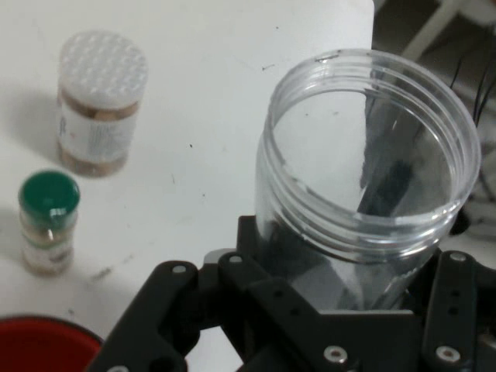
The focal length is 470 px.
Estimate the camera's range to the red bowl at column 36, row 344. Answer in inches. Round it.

12 inches

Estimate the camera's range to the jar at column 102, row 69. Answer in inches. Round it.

14 inches

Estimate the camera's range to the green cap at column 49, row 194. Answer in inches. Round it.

12 inches

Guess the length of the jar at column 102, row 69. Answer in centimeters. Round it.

13 centimeters

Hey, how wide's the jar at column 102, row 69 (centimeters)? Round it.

6 centimeters

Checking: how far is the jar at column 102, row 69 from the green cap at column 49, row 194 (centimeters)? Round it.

10 centimeters

